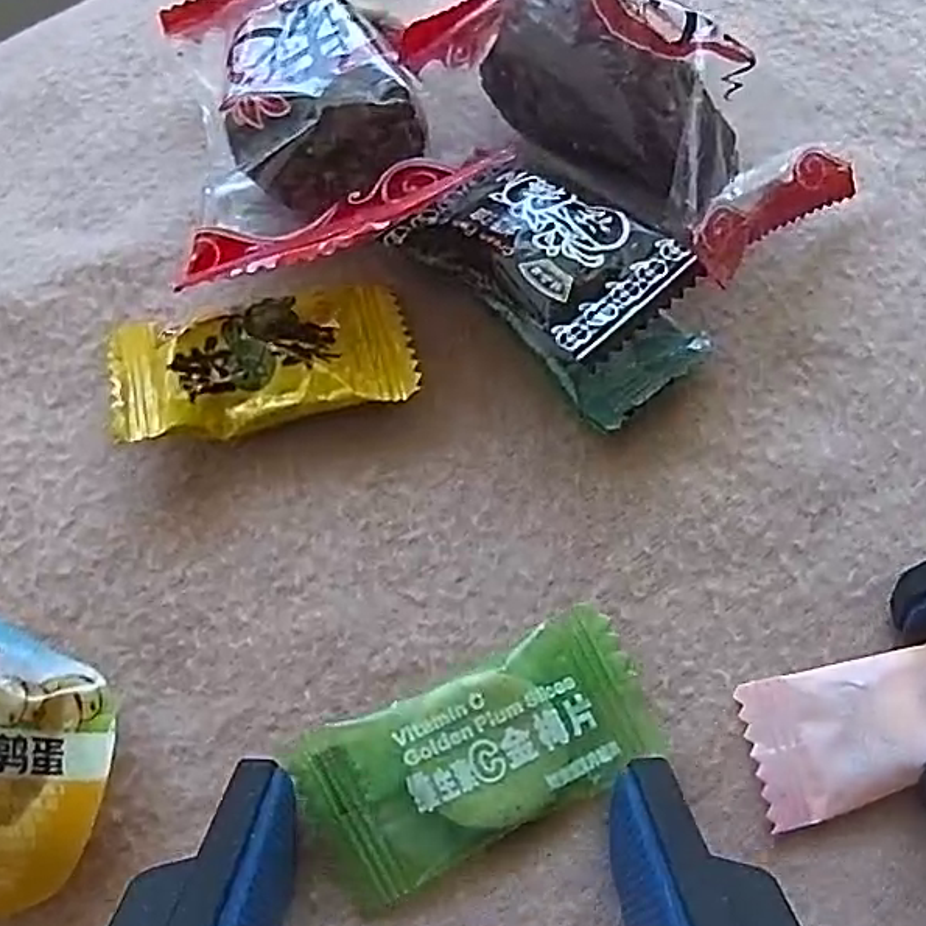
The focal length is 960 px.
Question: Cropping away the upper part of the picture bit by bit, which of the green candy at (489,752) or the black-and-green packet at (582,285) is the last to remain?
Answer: The green candy.

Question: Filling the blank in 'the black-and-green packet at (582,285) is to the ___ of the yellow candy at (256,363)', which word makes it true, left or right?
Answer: Right.

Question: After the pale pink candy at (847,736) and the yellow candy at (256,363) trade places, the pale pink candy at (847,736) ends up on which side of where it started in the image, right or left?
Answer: Left.

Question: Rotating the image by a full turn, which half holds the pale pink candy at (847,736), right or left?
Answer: Right.

